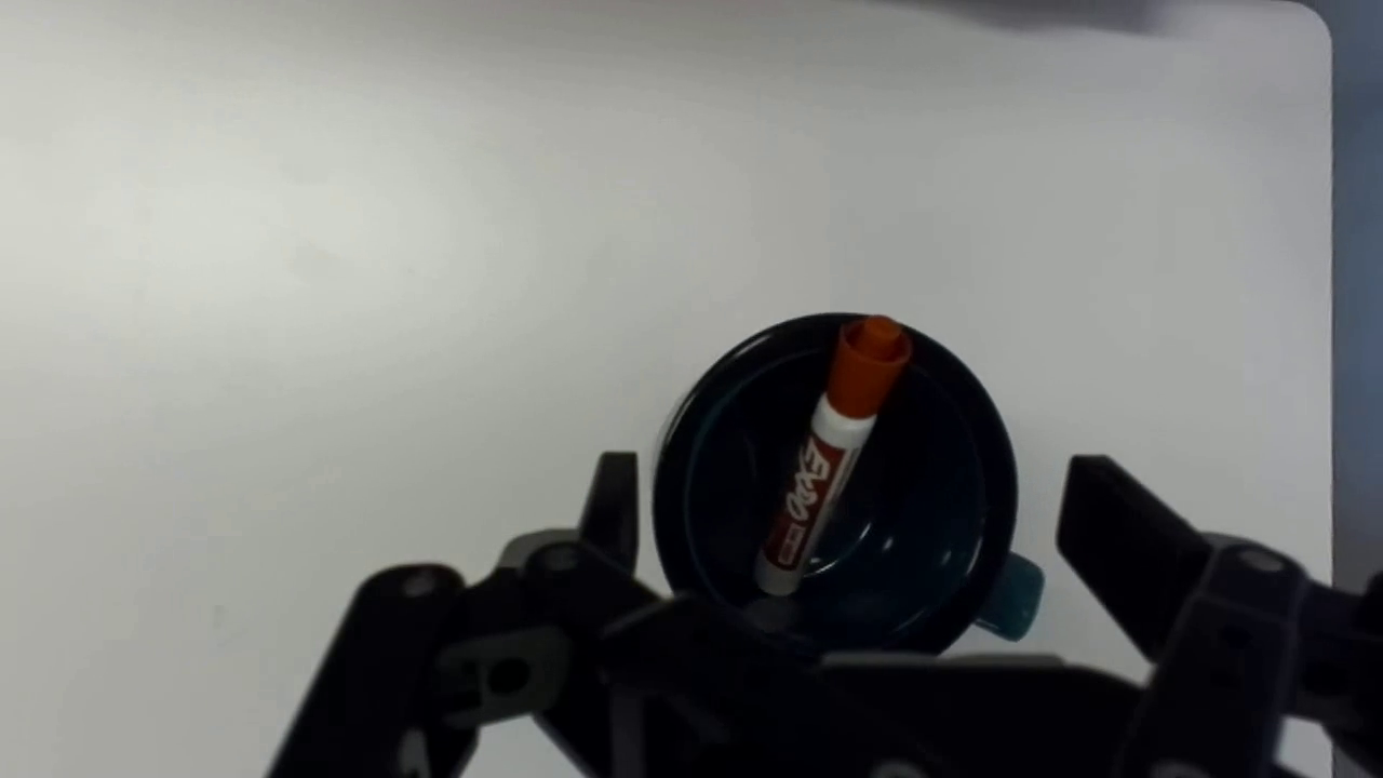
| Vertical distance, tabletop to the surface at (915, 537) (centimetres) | 5.5 |
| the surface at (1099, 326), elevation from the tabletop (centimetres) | 0.0 |
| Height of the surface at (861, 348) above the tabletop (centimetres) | 10.7 |
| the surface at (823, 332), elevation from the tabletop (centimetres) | 9.1 |
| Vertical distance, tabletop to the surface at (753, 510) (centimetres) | 3.5 |
